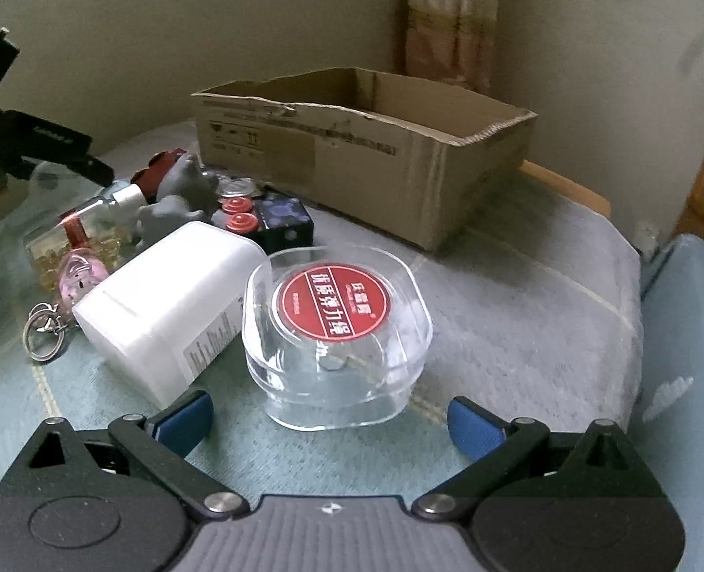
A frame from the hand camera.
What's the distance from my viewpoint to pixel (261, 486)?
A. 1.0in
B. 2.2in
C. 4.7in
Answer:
C
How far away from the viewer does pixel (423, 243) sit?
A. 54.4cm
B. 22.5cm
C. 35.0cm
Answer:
B
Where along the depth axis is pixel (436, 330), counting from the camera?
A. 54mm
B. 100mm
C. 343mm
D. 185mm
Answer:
D
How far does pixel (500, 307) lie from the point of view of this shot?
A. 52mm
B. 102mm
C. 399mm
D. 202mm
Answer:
D
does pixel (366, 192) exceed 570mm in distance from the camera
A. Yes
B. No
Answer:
B
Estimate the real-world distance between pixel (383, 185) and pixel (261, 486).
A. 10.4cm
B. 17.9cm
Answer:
B
